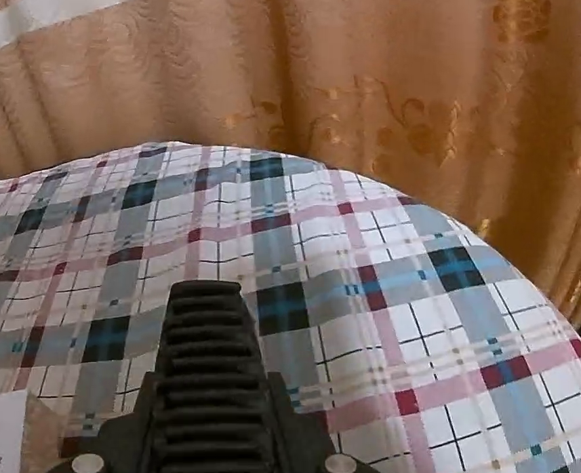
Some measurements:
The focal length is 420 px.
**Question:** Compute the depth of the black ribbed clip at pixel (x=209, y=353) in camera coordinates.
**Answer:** 9.9 centimetres

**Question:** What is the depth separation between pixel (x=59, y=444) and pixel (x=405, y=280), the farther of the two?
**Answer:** 4.9 centimetres

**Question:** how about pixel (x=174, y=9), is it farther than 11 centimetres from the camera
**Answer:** yes

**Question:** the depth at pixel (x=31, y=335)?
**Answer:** 17.3 centimetres

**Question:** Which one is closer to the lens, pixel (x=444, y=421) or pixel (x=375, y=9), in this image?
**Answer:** pixel (x=444, y=421)

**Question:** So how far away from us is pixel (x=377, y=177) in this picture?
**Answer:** 50.2 centimetres

